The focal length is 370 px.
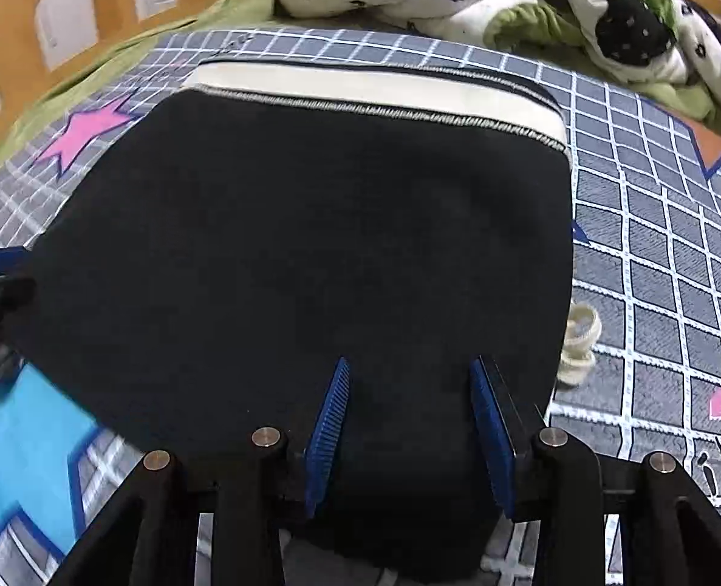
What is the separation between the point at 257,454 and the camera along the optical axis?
0.074m

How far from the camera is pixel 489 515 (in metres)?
0.100

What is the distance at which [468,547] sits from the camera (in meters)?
0.102

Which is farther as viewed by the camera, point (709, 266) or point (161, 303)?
point (709, 266)

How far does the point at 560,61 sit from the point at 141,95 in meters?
0.582

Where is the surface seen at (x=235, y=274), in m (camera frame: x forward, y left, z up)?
(0.157, 0.054, 0.008)

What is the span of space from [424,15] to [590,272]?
17.20 inches

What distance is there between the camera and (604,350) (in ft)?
0.517

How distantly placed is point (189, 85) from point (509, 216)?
0.279 m

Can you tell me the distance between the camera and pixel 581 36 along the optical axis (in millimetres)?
369

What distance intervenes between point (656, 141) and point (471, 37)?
0.268m

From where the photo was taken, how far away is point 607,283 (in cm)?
18.2

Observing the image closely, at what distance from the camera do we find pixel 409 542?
0.342 feet

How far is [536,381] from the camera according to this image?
118 millimetres

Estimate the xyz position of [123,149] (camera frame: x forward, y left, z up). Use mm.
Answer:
(226, 184, 103)

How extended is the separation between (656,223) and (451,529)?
252mm

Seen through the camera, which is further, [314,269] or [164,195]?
[164,195]

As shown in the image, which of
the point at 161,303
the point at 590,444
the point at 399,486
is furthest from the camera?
the point at 161,303

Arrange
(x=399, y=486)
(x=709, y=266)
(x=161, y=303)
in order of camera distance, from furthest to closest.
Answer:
(x=709, y=266), (x=161, y=303), (x=399, y=486)

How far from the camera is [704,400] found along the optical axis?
13.2 cm

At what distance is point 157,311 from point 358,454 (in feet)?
0.363

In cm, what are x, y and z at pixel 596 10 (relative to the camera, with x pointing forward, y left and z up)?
(29.1, -28.0, 35.1)
